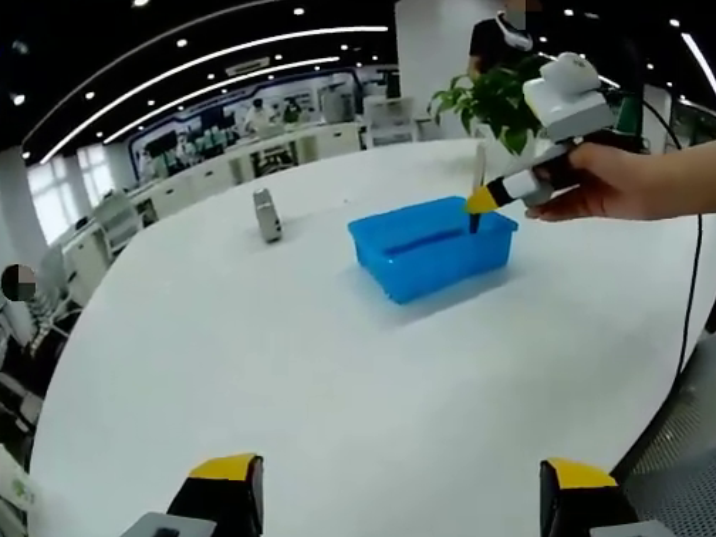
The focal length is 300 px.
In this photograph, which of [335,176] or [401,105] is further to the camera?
[401,105]

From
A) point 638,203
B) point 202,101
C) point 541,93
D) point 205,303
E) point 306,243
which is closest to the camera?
point 638,203

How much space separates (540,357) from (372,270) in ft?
0.64

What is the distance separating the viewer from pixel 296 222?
0.55 metres

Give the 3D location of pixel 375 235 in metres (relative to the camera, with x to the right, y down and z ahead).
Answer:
(0.022, -0.042, 0.378)

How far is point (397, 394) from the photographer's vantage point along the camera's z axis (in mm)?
212

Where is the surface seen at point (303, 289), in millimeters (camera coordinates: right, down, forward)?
(-66, 24, 359)

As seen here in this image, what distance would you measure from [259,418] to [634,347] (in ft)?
1.15

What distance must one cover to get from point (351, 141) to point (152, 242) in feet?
7.38

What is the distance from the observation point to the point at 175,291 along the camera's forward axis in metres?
0.43

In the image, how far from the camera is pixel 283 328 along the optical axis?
0.992 ft

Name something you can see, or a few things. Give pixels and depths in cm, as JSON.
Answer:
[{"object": "container", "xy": [425, 270], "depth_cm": 28.9}]

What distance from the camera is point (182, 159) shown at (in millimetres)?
4524

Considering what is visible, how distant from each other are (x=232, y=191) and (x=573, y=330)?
1.02m

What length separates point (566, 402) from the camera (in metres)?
0.17

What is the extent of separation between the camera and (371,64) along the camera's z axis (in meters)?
4.91

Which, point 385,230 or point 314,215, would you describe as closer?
point 385,230

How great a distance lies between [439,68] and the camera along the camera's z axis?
2659 millimetres
